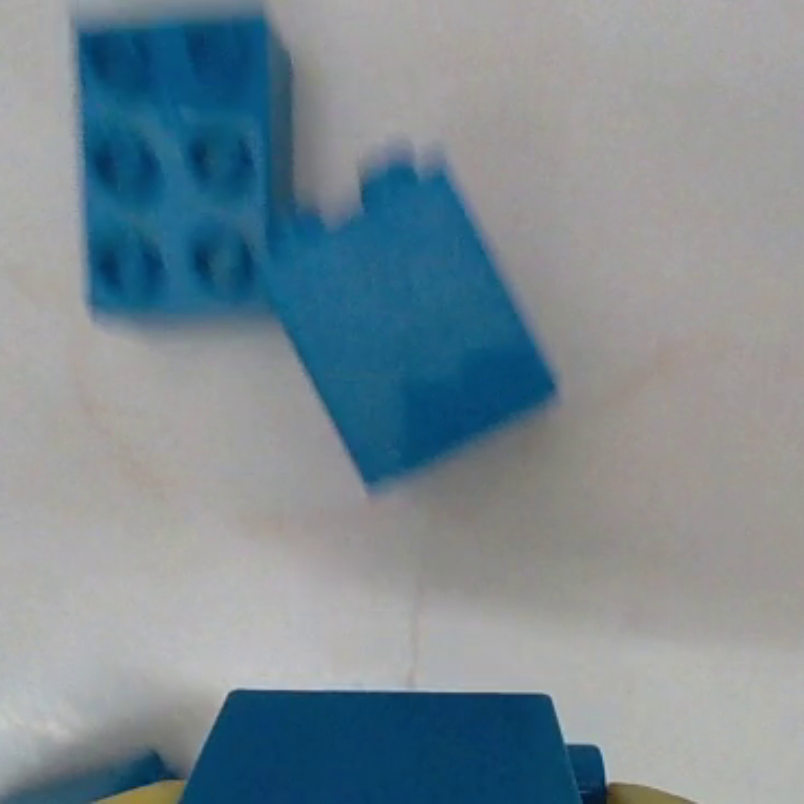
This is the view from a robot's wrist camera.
> To make the studded blue brick at x=182, y=97's bounding box enclose the small blue plastic brick at x=397, y=309 as well, do you extend it on the left or right side?
A) right
B) left
A)
> Ranking the objects by how close they appear to the image's bottom edge, closest first, does the small blue plastic brick at x=397, y=309 rank above the studded blue brick at x=182, y=97?
A) no
B) yes
B)
> If the small blue plastic brick at x=397, y=309 should be pushed away from the studded blue brick at x=182, y=97, do the fingers go on its right or left side in the camera image?
A) left
B) right
A)
